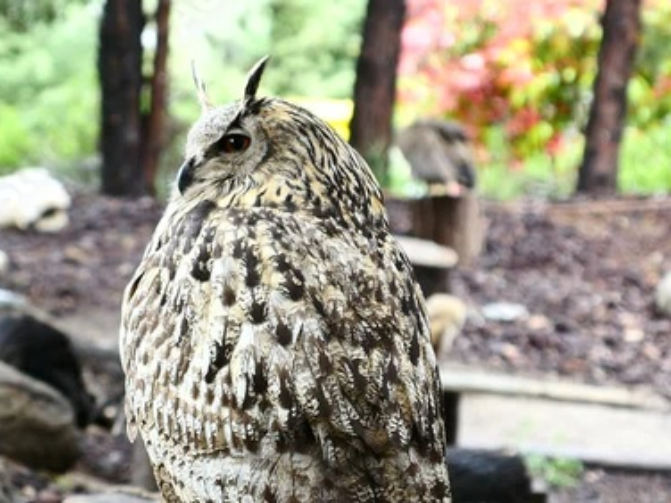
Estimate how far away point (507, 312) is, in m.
8.523
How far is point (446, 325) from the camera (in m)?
6.117
